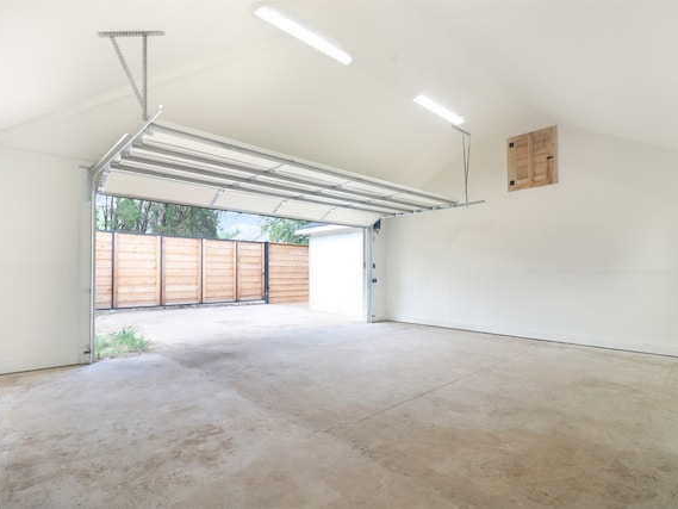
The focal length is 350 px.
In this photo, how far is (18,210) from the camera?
4034mm

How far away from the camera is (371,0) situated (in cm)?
334

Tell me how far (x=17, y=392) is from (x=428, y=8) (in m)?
5.12

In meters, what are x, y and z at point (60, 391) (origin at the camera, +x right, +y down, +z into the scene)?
(-2.55, 1.26, 3.37)

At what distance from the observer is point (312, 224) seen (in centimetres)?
1078

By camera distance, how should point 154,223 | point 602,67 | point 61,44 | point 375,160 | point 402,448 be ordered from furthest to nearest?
point 154,223, point 375,160, point 602,67, point 61,44, point 402,448

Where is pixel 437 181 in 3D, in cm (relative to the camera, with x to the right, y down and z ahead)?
(201, -147, 703)

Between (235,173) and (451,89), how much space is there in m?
3.05

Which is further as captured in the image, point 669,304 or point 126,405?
point 669,304

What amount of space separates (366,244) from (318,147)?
2857 mm

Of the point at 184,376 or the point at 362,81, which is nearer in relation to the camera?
the point at 184,376

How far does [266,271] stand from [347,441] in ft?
33.0

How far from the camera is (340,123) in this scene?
17.3ft

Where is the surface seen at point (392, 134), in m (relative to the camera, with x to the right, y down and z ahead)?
(0.90, -1.99, 5.81)

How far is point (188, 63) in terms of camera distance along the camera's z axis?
11.8ft

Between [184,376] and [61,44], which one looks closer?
[61,44]

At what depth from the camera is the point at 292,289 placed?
12.7 metres

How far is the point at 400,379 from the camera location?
3.58 metres

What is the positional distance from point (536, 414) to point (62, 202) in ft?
17.6

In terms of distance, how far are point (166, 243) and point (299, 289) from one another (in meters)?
4.76

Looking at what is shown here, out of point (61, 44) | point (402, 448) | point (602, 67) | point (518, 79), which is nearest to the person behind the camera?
point (402, 448)

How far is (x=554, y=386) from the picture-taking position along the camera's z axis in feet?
10.8

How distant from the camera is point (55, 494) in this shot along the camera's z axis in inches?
71.5
